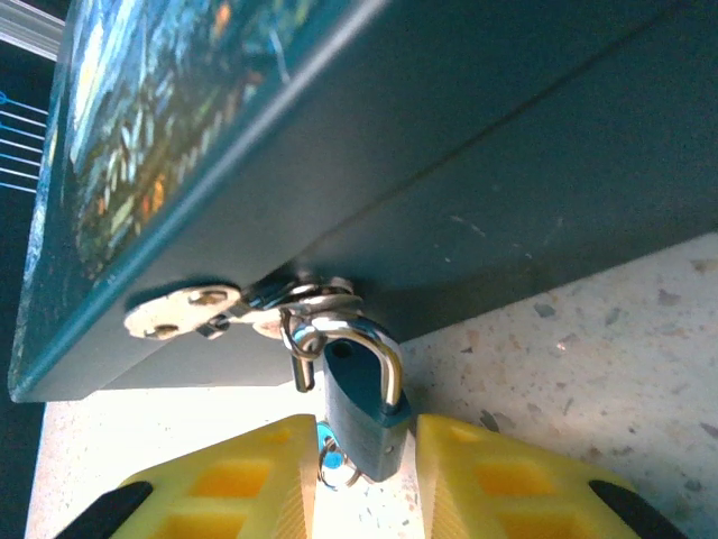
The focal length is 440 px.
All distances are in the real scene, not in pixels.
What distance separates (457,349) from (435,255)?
0.141 ft

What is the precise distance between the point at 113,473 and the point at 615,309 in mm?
296

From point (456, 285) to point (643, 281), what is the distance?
0.03 m

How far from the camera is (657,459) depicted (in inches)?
2.78

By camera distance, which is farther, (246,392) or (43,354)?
(246,392)

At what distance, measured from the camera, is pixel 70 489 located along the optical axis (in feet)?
1.10

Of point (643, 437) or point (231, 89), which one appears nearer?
point (231, 89)

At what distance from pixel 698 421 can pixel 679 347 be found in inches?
0.45

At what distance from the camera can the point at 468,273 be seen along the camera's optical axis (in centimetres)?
7.4

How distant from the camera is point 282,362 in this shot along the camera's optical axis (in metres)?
0.12

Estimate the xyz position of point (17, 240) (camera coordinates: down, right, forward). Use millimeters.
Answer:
(-41, -424, 536)

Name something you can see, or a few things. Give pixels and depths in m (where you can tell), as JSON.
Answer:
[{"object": "key", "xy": [331, 450]}, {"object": "starry-night tin", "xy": [471, 157], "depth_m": 0.046}, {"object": "small teal padlock", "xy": [369, 414], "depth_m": 0.084}]

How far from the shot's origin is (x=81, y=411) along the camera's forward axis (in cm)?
35.1

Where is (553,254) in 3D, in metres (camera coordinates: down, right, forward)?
(-0.003, 0.032, 0.072)

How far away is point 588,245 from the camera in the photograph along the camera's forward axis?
70 millimetres

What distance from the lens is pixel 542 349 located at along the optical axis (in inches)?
3.44

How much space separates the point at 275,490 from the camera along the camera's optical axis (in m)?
0.06

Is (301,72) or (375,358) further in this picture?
(375,358)
